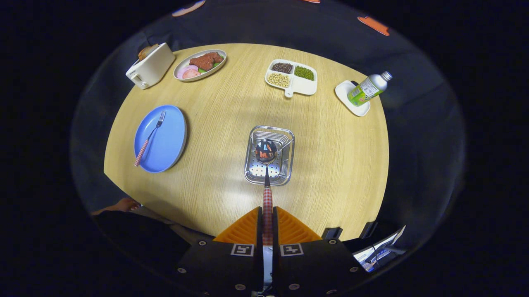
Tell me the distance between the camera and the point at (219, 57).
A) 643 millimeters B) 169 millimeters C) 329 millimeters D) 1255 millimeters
C
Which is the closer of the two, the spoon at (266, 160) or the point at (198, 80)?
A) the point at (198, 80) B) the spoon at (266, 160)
B
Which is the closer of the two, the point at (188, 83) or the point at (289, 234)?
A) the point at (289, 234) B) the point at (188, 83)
A
